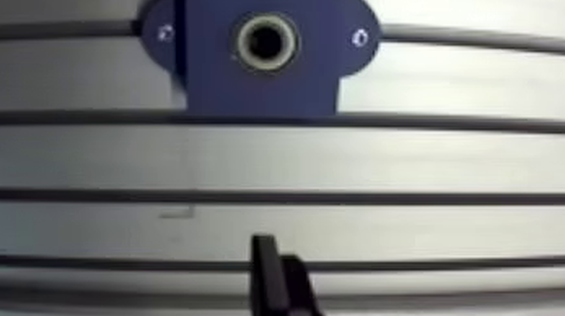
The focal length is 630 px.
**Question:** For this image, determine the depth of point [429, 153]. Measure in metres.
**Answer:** 0.355 metres

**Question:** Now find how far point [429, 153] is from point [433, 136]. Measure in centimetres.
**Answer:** 1.1 centimetres

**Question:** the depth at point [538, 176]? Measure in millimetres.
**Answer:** 368 millimetres

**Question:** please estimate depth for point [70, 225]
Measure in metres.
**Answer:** 0.358 metres

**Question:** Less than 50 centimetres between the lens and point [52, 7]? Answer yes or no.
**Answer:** yes

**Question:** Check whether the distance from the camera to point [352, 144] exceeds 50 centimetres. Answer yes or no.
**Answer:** no

